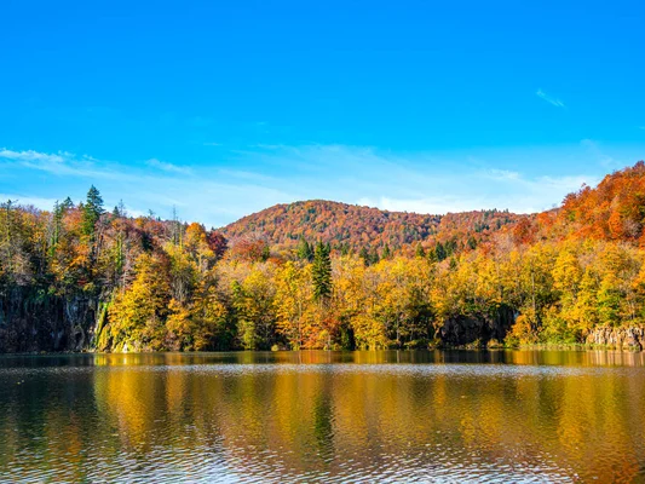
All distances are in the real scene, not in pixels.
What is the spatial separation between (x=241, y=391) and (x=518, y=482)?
24.5 meters

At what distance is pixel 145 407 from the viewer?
34403 mm

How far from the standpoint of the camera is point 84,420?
30331 millimetres

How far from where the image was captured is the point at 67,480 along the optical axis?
19664 mm

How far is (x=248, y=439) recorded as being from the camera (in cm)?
2560

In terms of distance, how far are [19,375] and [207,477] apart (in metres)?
40.0

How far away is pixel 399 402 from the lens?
35.0 m

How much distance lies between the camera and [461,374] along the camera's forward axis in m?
50.3

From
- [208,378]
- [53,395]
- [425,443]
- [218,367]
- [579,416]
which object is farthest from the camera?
[218,367]

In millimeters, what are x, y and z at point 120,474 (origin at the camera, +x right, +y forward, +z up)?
(-6890, 20393, -7953)

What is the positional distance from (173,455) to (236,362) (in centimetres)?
4678

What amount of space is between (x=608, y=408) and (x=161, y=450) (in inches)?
904

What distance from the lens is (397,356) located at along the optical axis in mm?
78713

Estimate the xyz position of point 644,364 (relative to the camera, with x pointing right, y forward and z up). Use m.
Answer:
(29.84, 55.28, -11.41)

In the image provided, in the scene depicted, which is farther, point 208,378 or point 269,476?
point 208,378

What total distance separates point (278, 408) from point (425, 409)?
8.10m

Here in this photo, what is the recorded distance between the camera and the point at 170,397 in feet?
125

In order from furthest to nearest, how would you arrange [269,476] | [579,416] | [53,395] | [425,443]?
[53,395] > [579,416] > [425,443] > [269,476]

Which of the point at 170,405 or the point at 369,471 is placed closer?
the point at 369,471

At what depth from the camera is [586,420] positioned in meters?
28.7

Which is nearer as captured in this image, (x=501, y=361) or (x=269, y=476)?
(x=269, y=476)

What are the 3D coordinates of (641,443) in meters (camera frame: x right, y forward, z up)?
(12.76, 23.82, -8.06)

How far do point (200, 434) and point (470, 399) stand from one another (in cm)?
1677
